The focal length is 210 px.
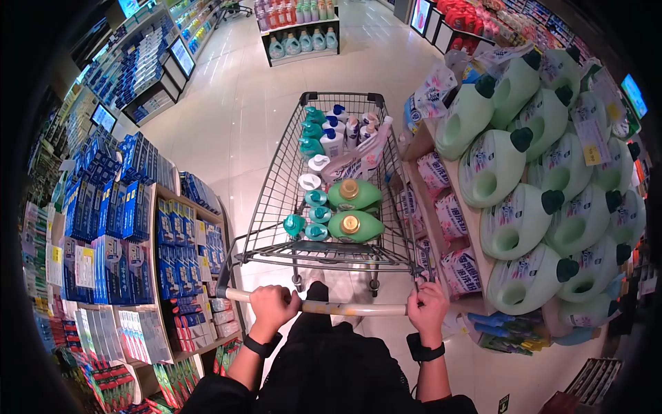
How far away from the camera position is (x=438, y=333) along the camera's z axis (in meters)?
0.363

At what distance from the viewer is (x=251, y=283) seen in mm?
1369

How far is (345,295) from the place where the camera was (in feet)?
4.414

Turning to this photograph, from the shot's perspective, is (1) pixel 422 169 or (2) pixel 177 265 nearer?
(2) pixel 177 265

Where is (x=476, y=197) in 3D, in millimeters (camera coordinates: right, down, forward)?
(443, -58, 592)

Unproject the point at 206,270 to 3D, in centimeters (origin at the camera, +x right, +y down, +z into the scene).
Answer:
(-76.9, 31.4, 99.6)

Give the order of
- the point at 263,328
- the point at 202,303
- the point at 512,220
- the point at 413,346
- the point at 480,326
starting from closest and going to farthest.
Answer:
the point at 263,328
the point at 413,346
the point at 512,220
the point at 480,326
the point at 202,303

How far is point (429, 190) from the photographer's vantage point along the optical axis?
1009 mm

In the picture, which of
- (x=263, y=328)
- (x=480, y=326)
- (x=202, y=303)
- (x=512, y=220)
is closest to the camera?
(x=263, y=328)

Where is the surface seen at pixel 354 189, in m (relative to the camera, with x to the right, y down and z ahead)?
(0.043, -0.083, 0.683)

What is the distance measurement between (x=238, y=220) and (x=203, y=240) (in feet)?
1.542

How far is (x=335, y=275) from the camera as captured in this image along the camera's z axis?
4.531 ft

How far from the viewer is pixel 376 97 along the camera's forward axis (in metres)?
0.816

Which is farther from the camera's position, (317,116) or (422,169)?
(422,169)

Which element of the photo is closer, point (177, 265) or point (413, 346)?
point (413, 346)

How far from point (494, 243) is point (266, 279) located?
1294 millimetres

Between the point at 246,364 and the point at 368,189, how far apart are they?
2.107 ft

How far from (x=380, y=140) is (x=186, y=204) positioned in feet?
3.453

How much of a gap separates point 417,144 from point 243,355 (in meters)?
1.010

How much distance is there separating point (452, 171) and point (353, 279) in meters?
0.963

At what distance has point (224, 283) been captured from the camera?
17.36 inches

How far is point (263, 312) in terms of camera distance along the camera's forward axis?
36.9 cm

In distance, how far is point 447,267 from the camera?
86.2 cm
